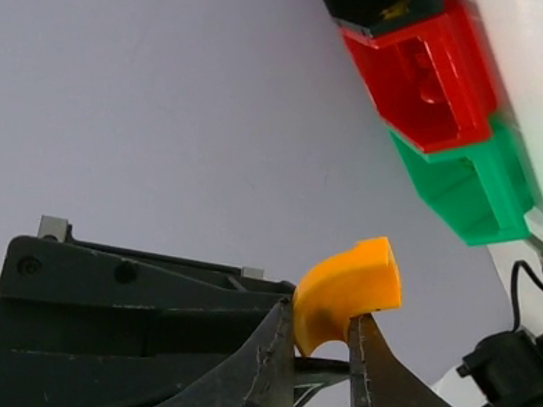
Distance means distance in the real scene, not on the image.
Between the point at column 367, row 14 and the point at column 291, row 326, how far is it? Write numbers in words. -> Seventeen inches
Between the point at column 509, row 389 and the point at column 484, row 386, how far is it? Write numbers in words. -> One inch
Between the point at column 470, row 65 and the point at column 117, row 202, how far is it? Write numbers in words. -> Eighteen inches
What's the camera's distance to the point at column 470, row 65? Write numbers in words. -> Eighteen inches
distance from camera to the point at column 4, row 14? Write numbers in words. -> Twenty-four inches
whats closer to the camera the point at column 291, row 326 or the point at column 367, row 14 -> The point at column 291, row 326
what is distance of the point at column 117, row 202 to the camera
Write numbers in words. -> Twenty-eight inches
